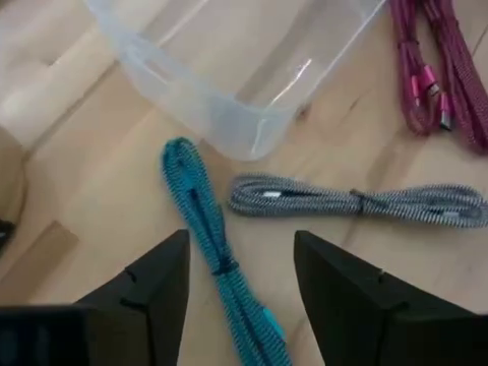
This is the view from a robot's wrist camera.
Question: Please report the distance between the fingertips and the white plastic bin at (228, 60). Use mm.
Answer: About 184mm

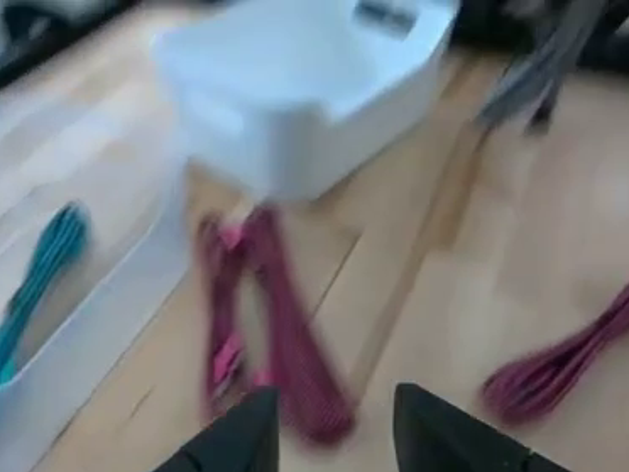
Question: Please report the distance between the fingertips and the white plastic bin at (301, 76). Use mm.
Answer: About 432mm

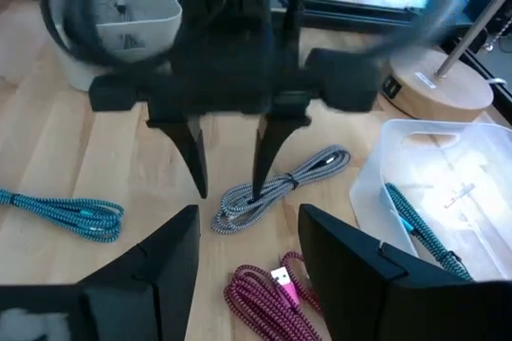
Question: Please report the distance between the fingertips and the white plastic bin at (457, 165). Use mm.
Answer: About 355mm

